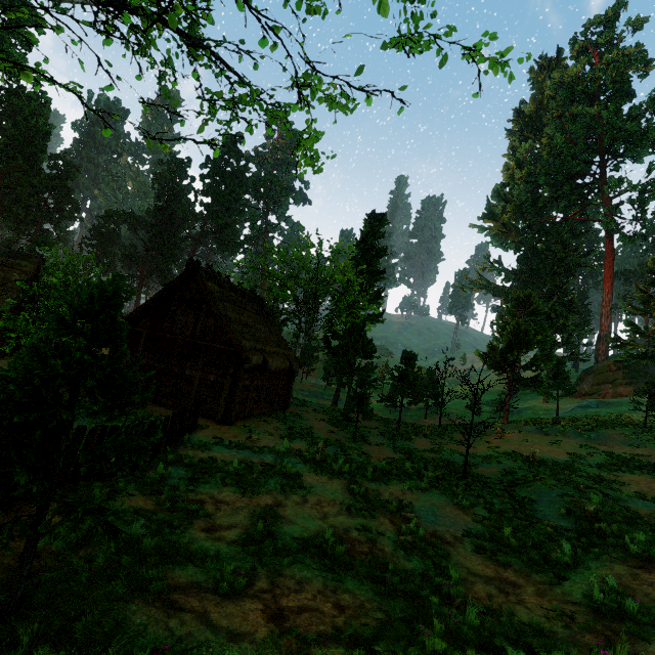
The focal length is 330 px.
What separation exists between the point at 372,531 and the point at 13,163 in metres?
68.3

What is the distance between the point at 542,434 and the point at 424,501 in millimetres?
18357

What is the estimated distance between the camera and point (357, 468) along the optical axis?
13195 millimetres

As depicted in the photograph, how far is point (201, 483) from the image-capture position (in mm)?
9062

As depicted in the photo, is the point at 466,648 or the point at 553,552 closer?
the point at 466,648

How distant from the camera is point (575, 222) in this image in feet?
193

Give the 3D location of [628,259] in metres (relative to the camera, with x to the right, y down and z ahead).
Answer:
(70.86, -16.00, 77.00)

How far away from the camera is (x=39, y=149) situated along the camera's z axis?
52.0 meters

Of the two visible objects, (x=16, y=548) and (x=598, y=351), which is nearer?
(x=16, y=548)

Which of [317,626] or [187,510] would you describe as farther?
[187,510]

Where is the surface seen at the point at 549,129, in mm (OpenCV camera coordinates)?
(34399, -30745, 50844)

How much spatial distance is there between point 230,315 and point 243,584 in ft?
46.7

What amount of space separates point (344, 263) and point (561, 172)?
49.6m

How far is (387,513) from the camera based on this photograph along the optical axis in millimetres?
9633

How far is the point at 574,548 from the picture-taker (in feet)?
26.2

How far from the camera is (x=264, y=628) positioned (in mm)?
4074

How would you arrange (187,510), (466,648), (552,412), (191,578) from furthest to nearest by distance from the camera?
(552,412) > (187,510) > (191,578) > (466,648)

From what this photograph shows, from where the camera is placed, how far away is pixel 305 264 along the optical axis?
22266mm

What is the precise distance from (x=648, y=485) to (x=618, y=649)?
44.7ft

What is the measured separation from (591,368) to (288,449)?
50.8m

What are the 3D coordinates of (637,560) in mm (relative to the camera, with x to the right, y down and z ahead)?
(6802, 5115, 7195)

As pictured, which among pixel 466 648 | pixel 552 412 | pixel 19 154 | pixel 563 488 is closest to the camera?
pixel 466 648

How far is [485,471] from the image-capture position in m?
15.3
